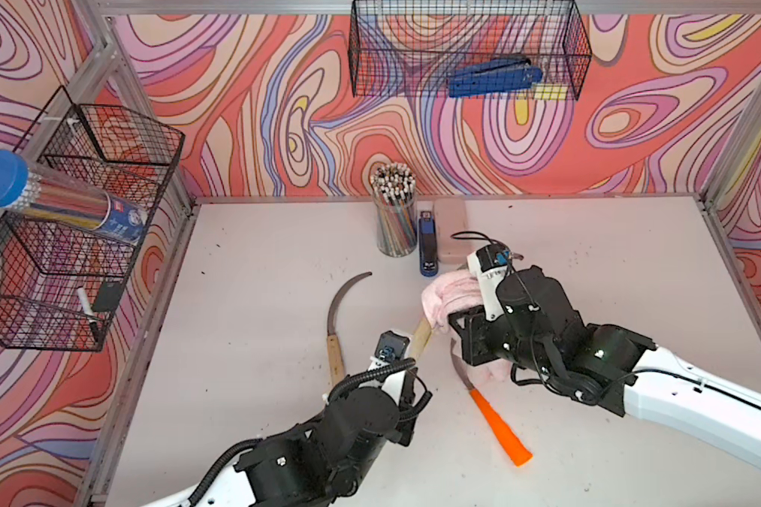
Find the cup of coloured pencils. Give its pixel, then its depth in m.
(396, 222), 1.051 m
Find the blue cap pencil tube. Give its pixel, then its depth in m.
(126, 220), 0.775 m
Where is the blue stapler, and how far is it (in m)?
(427, 226), 1.140 m
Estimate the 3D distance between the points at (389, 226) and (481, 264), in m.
0.403
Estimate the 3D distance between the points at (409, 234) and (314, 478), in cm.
59.7
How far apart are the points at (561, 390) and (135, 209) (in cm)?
63.6
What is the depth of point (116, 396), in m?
0.985
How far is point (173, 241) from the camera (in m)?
1.211
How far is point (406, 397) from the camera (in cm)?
66.8
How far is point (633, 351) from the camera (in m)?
0.563
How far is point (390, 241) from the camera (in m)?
1.093
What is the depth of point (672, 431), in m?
0.531
